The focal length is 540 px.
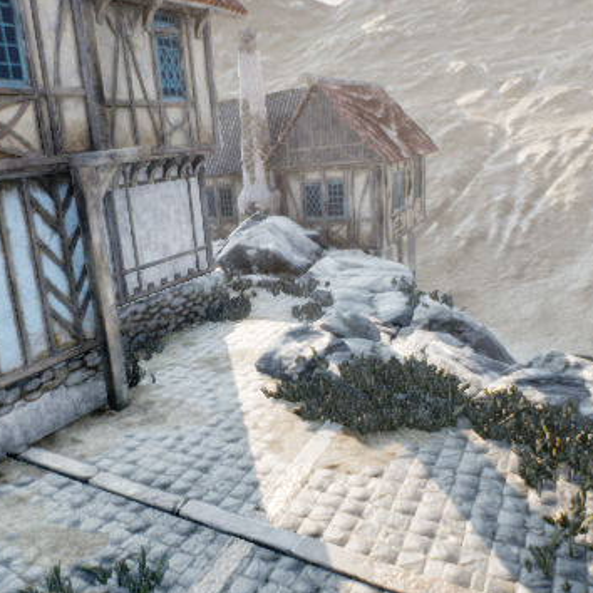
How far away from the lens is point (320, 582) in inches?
202

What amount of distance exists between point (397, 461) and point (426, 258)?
37.4 meters

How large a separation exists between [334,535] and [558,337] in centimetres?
3168

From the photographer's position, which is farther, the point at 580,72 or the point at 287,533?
the point at 580,72

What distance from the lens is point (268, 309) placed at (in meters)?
13.5

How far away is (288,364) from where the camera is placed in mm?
9451

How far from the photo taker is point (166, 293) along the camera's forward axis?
1190cm

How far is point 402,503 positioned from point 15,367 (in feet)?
17.9

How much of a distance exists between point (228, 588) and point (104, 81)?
8509mm

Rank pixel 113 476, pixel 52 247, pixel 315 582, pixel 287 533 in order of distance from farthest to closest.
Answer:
pixel 52 247 → pixel 113 476 → pixel 287 533 → pixel 315 582

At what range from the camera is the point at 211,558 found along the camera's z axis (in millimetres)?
5404

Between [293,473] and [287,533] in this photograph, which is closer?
[287,533]

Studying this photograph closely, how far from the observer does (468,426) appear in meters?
7.76

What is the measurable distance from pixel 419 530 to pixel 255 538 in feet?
5.49

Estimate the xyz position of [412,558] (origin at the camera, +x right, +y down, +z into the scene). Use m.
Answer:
(1.06, 2.49, 5.43)

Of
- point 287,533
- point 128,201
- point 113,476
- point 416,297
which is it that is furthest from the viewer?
point 416,297

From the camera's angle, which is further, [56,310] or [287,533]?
[56,310]

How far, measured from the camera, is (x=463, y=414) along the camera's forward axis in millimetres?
8036

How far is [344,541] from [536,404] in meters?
3.80

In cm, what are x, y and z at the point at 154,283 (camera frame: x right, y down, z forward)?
(-325, -29, 1179)

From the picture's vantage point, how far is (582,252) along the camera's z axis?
40.1m

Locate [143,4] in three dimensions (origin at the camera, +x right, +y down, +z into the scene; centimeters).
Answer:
(-302, -574, 998)

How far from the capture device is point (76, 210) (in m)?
7.99
